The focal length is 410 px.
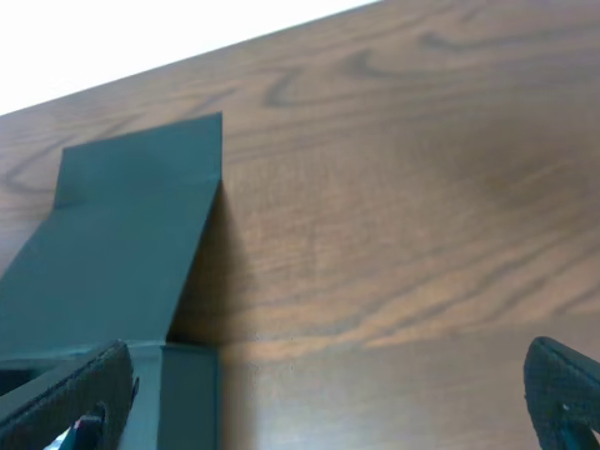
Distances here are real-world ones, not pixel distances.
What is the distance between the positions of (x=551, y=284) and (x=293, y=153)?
0.811 feet

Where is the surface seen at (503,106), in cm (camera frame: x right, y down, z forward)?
(18.0, -10.5, 34.8)

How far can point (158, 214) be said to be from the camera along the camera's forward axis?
384mm

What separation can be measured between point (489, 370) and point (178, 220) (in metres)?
0.280

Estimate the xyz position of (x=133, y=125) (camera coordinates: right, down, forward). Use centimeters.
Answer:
(-18.6, -11.2, 46.4)

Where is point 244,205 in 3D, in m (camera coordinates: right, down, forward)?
(-0.052, -0.018, 0.388)

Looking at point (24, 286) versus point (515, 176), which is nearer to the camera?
point (515, 176)

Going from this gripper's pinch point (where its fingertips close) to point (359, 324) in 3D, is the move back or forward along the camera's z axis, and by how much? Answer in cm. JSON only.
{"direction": "forward", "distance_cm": 22.8}

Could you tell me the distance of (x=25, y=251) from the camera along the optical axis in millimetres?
402

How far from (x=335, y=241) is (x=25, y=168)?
386 millimetres

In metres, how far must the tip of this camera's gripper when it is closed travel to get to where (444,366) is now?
0.236

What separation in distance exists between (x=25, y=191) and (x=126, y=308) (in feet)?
0.880

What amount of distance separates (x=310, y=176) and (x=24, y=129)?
0.379 metres

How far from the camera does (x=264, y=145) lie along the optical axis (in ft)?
1.328

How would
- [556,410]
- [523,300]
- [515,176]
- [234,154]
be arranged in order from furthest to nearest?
1. [234,154]
2. [515,176]
3. [523,300]
4. [556,410]

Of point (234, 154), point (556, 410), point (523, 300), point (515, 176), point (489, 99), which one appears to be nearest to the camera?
point (556, 410)

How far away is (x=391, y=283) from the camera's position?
12.83 inches

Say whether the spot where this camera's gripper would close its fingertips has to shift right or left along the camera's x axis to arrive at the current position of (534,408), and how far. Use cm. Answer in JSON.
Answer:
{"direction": "right", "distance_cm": 4.9}

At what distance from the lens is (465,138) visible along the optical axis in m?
0.348

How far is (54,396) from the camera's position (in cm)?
7.2

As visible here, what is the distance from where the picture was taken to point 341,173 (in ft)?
1.218

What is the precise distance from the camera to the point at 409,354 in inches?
12.00

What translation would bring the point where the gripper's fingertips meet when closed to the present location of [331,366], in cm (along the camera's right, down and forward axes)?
(2.0, 7.7, 22.3)

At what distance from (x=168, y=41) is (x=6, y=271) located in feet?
0.937

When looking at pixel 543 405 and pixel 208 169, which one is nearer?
pixel 543 405

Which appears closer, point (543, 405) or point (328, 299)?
point (543, 405)

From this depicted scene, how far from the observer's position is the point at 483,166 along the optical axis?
33.5cm
